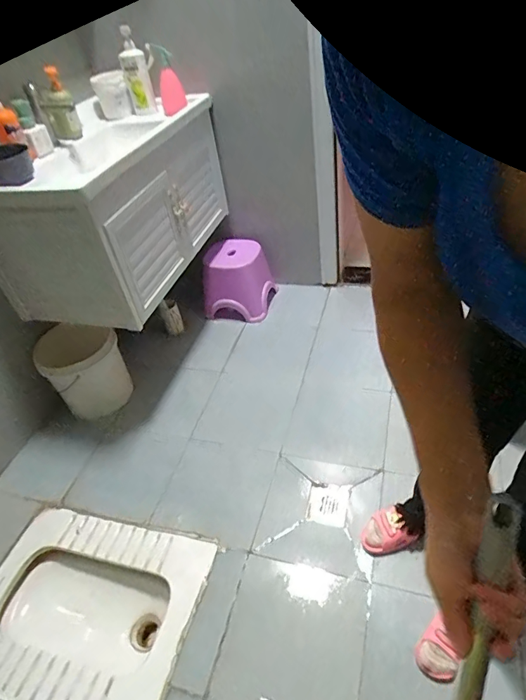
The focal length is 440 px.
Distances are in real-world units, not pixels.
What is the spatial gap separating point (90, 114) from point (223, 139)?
0.493m

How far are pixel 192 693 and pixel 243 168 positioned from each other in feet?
5.781

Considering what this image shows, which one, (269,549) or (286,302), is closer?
(269,549)

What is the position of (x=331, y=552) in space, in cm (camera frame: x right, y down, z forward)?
(17.2, 51.2, 110.3)

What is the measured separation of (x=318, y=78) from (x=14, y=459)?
1.601 metres

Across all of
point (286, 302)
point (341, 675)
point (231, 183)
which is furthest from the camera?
point (286, 302)

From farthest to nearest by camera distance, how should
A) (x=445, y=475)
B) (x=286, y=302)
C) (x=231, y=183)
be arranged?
(x=286, y=302) → (x=231, y=183) → (x=445, y=475)

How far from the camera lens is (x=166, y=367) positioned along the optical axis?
5.832 ft

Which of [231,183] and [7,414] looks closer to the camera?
[7,414]

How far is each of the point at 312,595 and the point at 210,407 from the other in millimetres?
699

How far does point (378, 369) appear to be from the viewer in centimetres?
153.3

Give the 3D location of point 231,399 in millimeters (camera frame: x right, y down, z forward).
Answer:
(-116, 182, 1616)

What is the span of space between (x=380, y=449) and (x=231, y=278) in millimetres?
922

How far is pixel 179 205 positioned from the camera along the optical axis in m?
1.467

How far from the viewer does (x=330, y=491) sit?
122.6 centimetres

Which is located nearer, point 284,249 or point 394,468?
point 394,468

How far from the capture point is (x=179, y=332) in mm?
1811

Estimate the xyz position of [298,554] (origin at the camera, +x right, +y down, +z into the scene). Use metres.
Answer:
(0.089, 0.519, 1.107)

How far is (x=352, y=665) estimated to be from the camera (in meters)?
0.916

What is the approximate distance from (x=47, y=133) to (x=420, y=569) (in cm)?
169.1

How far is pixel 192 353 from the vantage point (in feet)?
5.667

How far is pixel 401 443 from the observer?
4.180 ft

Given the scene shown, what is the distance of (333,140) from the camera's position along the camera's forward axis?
1600 mm
